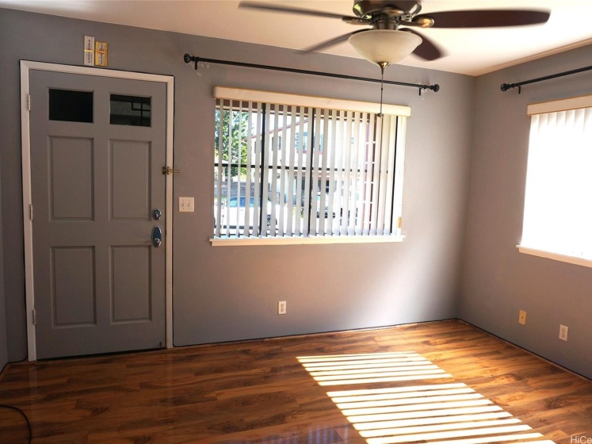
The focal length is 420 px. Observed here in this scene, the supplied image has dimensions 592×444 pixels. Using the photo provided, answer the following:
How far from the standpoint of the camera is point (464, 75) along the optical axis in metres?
4.23

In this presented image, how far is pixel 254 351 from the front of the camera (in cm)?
351

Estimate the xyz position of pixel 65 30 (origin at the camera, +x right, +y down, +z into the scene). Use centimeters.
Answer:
(-165, -137, 303)

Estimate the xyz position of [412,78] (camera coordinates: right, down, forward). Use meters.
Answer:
(1.13, -1.40, 4.05)

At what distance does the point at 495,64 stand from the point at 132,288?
12.3ft

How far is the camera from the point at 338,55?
374 centimetres

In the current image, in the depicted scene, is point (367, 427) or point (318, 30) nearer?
point (367, 427)

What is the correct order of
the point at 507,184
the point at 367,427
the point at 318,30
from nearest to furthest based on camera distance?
the point at 367,427, the point at 318,30, the point at 507,184

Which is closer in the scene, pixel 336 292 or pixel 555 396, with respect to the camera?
pixel 555 396

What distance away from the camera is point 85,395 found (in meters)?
2.75

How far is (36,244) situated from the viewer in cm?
311

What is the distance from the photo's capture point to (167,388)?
9.39 feet

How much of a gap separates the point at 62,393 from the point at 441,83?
4124mm

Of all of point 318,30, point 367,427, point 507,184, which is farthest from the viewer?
point 507,184

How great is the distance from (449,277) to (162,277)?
2.90 m

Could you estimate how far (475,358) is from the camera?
11.6 ft

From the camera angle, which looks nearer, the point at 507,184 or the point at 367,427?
the point at 367,427

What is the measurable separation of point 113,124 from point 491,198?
3.45m

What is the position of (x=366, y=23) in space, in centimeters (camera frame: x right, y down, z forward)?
(35, -99, 208)

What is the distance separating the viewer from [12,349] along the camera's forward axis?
311cm

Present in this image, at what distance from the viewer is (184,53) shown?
332 cm

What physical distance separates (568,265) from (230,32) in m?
3.25

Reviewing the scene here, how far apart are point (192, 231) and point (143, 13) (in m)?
1.64
